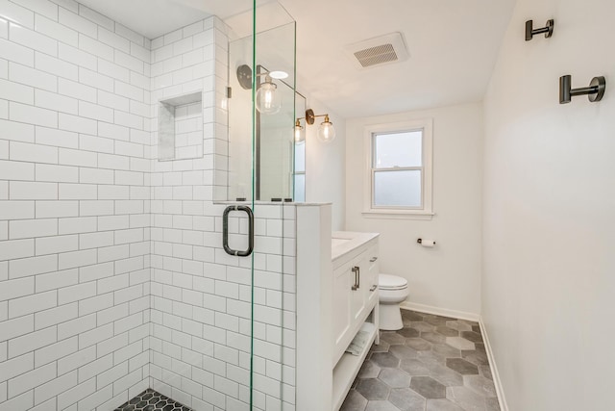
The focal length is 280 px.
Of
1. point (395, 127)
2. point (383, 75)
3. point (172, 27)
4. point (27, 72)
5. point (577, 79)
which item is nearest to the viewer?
point (577, 79)

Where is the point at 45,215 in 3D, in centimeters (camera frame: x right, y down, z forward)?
(-130, 5, 138)

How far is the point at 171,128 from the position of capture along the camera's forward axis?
1.81 meters

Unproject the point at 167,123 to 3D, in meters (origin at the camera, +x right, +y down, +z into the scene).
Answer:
(-0.90, -0.53, 1.81)

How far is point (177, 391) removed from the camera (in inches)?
67.6

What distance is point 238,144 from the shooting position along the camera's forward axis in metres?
1.63

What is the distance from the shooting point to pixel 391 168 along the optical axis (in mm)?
3490

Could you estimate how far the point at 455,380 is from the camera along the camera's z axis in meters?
1.99

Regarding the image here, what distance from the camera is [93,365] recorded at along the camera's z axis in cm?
157

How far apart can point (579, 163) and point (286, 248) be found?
1.13 meters

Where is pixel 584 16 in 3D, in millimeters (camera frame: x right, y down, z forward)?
(787, -535, 793)

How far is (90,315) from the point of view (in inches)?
61.4

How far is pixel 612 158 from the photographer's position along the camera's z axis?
0.66m

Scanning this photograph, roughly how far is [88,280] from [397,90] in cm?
284

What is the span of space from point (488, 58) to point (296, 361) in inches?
97.5

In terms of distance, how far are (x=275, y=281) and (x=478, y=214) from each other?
2561 millimetres

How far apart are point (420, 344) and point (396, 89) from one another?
2.37 m

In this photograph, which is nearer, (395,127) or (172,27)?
(172,27)

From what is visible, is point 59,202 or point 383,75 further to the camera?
point 383,75

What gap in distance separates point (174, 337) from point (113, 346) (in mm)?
333

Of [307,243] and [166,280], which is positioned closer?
[307,243]

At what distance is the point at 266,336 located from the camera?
146cm

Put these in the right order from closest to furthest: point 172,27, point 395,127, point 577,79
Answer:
point 577,79
point 172,27
point 395,127
